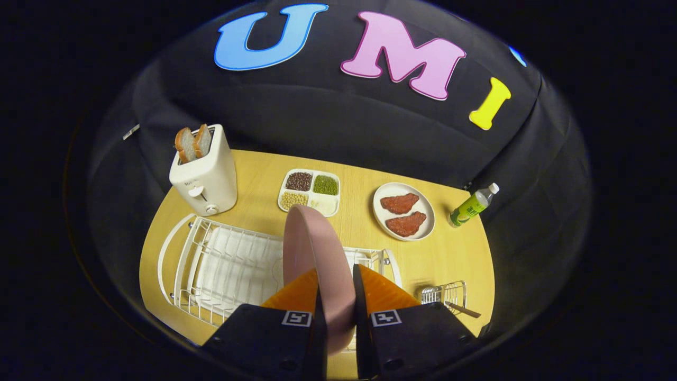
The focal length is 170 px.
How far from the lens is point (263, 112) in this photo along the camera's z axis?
1.424 ft

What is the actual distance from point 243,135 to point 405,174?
668 millimetres

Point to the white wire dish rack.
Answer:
[222,264]

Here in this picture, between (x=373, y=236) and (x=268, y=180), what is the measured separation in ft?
1.074

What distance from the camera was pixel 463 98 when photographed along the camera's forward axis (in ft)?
1.252

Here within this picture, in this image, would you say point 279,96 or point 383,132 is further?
point 383,132

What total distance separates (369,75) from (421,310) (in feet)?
1.760

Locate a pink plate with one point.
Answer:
[309, 248]

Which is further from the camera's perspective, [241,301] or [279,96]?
[279,96]

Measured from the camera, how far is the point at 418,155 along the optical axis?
614 mm

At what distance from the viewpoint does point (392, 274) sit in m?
0.349

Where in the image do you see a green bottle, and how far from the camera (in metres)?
(472, 205), 0.395 metres

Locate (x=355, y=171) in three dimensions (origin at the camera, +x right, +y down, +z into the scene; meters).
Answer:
(0.040, -0.091, 0.533)

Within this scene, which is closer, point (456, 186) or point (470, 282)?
point (470, 282)

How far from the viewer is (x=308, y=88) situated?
38.5 cm

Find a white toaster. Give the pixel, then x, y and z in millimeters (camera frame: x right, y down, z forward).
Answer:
[206, 174], at (-251, -47, 245)

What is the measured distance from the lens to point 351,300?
0.284 ft

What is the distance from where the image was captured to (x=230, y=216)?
1.168 feet

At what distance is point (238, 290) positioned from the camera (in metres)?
0.248

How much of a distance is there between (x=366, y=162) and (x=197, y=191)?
22.04 inches

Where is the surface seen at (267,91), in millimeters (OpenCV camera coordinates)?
(-215, -349, 374)

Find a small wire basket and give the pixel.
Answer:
(447, 293)
